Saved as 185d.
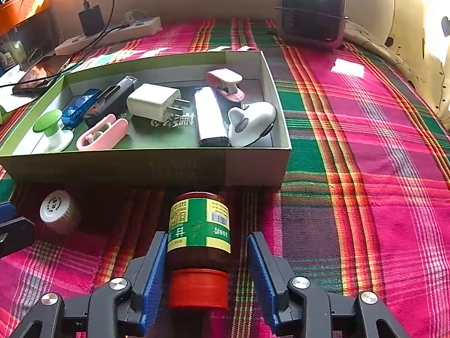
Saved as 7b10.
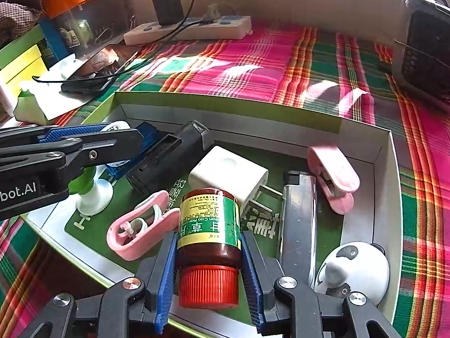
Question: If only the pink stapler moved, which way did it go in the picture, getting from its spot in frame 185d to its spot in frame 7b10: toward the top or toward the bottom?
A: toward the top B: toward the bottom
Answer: B

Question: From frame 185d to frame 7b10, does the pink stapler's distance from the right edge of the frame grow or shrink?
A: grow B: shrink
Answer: B

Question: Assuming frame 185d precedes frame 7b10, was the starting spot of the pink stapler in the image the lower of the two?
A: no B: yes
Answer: A

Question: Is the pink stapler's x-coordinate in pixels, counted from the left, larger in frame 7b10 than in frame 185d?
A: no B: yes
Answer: B

